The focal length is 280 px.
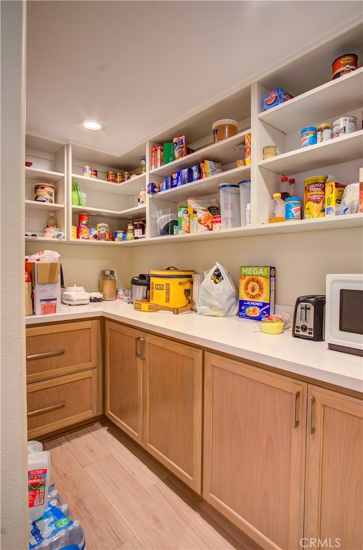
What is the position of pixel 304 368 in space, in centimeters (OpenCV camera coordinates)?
(43, 33, 99)

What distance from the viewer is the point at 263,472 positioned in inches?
44.4

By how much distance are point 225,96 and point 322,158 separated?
0.69 m

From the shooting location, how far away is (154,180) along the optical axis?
2.32m

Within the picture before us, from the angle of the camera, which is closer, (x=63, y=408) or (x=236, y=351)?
(x=236, y=351)

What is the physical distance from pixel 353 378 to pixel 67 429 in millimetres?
2036

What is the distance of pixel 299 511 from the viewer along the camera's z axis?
102 cm

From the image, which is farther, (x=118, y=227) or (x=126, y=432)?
(x=118, y=227)

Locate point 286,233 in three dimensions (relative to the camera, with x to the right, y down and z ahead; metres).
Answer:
(0.64, -0.25, 1.72)

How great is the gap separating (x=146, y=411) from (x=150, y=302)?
0.75m

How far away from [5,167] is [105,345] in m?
1.88

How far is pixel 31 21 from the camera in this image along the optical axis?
1.17 metres

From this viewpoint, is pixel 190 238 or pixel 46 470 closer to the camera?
pixel 46 470

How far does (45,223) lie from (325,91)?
7.56ft

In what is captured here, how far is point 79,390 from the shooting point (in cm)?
210

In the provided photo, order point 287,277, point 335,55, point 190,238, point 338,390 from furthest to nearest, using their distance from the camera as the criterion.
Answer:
point 190,238, point 287,277, point 335,55, point 338,390

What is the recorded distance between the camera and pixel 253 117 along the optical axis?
5.04 ft

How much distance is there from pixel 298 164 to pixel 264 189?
21cm

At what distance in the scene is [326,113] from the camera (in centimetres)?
149

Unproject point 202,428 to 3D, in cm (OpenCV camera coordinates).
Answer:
(10, 75, 138)

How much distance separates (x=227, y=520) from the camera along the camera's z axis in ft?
4.60

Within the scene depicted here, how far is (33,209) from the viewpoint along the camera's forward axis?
2.45 metres

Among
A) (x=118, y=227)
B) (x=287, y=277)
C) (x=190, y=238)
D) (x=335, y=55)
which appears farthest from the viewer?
(x=118, y=227)
